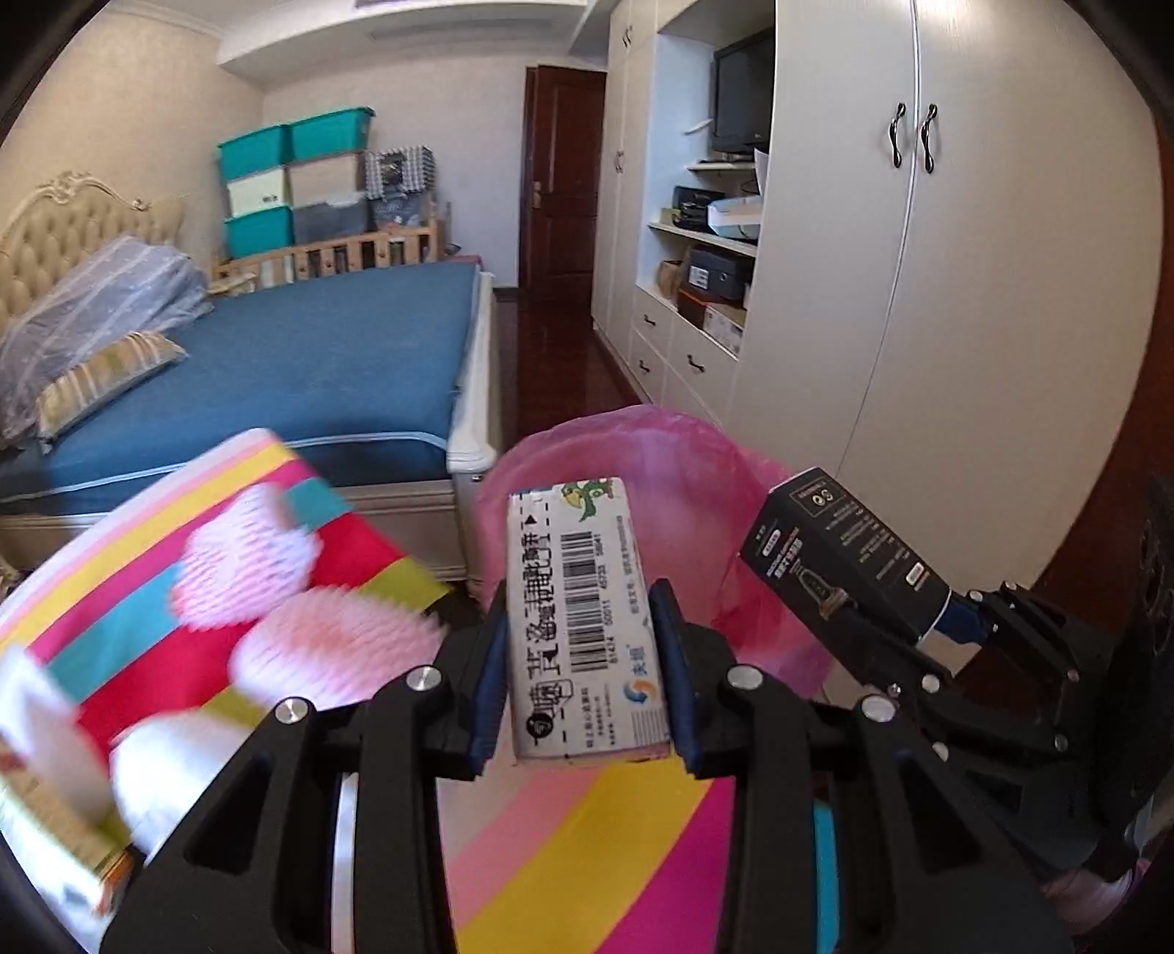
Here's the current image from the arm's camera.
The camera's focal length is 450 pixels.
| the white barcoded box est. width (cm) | 3.3 |
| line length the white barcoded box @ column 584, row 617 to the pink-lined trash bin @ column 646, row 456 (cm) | 27.7 |
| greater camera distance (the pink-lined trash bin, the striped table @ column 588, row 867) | pink-lined trash bin |
